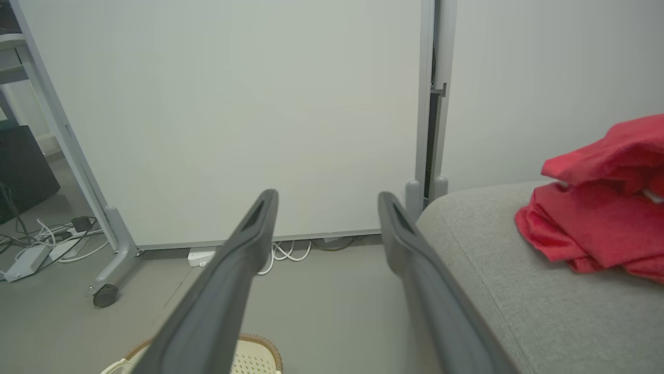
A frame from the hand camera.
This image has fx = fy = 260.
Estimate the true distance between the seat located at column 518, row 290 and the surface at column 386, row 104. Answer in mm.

504 millimeters

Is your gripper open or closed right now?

My gripper is open, with a clear gap between its two fingers.

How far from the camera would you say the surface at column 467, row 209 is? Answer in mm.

396 millimeters

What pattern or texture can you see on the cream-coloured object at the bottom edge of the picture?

It has a perforated surface with many small holes.

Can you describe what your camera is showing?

My two grey gripper fingers point toward white panels on a grey floor, with a red cloth on a grey upholstered surface to the right, cables to the left, and part of a cream perforated object at the bottom.

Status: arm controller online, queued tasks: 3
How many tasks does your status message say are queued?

The status message says 3 tasks are queued.

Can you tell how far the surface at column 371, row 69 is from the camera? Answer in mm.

609 millimeters

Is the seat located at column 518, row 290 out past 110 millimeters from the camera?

yes

